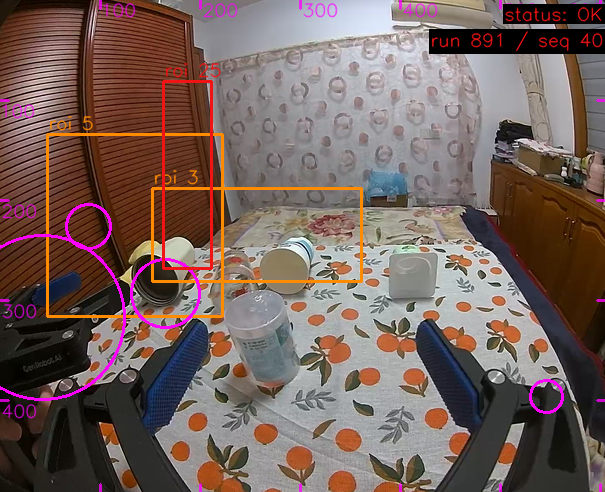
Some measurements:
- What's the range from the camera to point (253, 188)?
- Looks like 240.2cm.
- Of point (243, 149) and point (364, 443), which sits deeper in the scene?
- That's point (243, 149).
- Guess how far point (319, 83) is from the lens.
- Depth: 184.8cm.
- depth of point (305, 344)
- 27.2cm.
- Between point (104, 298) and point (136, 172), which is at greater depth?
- That would be point (136, 172).
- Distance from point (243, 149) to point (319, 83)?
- It's about 92.8cm.
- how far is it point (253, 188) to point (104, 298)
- Looks like 238.0cm.
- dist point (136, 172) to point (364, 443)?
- roughly 116.9cm
